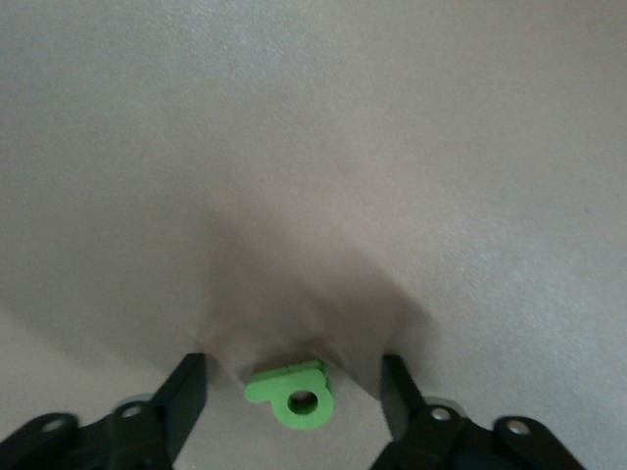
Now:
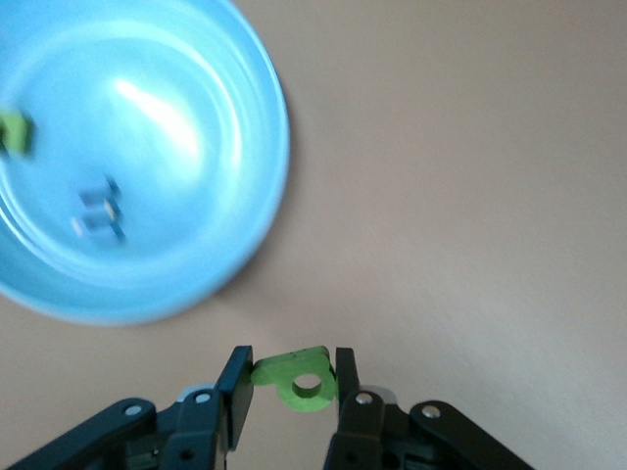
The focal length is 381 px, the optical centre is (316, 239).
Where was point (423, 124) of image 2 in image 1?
out of view
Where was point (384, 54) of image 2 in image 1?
out of view
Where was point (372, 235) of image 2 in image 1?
out of view
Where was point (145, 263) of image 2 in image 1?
out of view
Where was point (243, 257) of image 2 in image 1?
out of view
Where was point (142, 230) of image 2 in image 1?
out of view
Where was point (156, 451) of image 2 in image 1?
on the gripper
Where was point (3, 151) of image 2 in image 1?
out of view
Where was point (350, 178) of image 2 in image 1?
out of view
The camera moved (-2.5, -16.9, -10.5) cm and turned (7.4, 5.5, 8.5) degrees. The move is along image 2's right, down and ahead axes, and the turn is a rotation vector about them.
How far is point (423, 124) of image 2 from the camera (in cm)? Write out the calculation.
Match in image 1: out of view, so can't triangulate
Estimated depth ≈ 23.5 cm
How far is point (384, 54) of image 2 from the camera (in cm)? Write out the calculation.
Match in image 1: out of view, so can't triangulate
Estimated depth ≈ 23.2 cm
